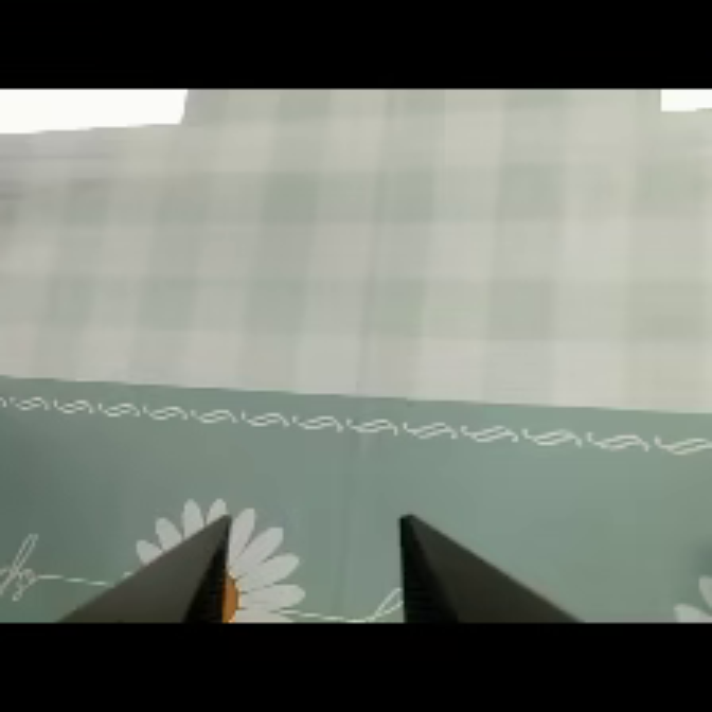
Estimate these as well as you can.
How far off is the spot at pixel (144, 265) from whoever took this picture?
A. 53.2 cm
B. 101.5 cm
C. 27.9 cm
A. 53.2 cm
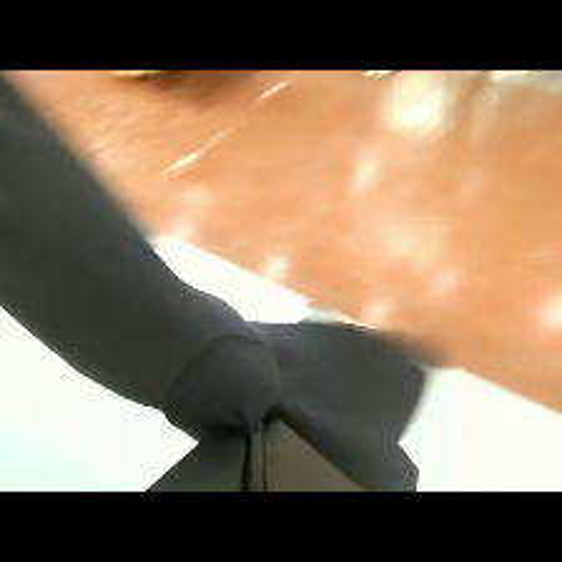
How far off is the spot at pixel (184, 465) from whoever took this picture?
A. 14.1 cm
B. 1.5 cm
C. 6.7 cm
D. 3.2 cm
A. 14.1 cm
